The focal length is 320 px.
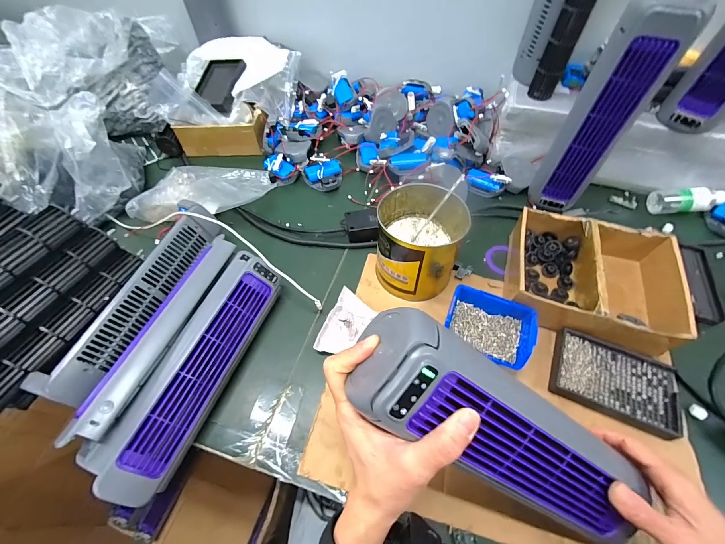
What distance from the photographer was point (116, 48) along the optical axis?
635 millimetres

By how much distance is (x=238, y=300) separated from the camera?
0.426 m

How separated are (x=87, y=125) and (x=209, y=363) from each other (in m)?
0.427

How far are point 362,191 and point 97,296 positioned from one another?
0.437 m

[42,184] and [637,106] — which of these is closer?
[637,106]

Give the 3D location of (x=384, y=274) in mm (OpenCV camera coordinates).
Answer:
(32, 4, 477)

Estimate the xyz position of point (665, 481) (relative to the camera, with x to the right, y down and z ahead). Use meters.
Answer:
(0.262, 0.180, 0.274)

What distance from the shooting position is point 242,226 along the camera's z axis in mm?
561

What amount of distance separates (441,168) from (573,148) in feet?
0.663

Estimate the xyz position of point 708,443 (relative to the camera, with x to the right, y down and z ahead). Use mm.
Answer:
(416, 206, 382)

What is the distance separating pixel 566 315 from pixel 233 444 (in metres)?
0.464

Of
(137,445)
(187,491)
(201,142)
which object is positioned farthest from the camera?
(187,491)

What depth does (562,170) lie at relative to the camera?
53.1 cm

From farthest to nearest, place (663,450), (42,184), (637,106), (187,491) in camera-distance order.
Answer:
(187,491)
(42,184)
(637,106)
(663,450)

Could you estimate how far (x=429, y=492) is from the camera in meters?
0.345

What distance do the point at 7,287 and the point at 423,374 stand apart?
1.499ft

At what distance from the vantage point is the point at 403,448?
21.6 centimetres

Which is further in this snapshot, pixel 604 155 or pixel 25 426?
pixel 25 426

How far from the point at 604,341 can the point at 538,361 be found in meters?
0.089

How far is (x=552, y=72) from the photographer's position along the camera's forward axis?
1.779 ft

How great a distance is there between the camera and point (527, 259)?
512 millimetres

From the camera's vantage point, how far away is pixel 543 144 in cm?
60.9

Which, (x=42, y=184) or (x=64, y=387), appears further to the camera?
(x=42, y=184)
